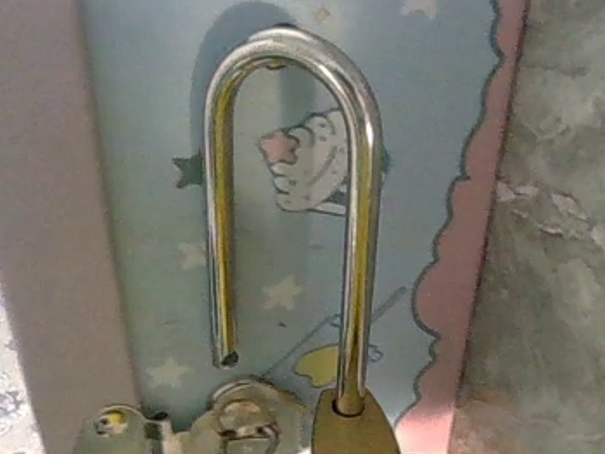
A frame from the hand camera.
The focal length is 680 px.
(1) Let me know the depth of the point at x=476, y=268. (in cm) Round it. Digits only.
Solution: 11
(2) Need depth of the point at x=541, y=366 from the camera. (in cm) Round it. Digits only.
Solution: 10
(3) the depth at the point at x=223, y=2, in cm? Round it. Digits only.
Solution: 8
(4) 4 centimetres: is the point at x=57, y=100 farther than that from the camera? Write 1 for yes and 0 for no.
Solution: 1
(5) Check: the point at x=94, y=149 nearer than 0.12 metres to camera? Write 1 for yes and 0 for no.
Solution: 1
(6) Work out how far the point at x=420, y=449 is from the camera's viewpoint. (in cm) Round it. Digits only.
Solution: 13
